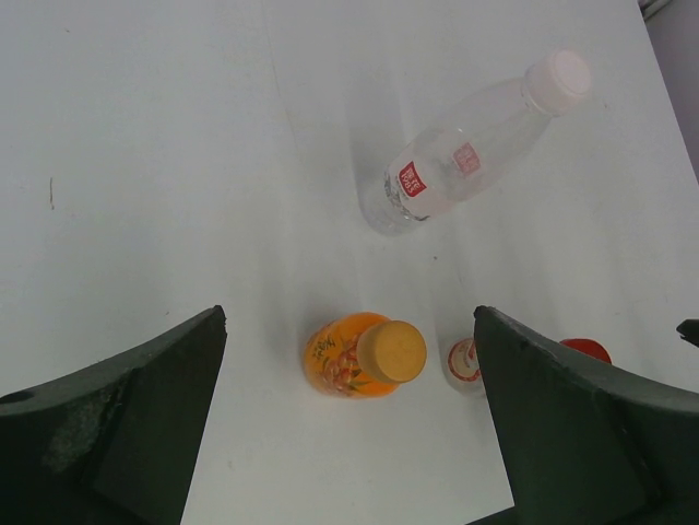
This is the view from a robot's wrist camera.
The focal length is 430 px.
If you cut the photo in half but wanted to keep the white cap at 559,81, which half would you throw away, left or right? left
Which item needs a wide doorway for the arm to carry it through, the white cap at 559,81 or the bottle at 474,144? the bottle
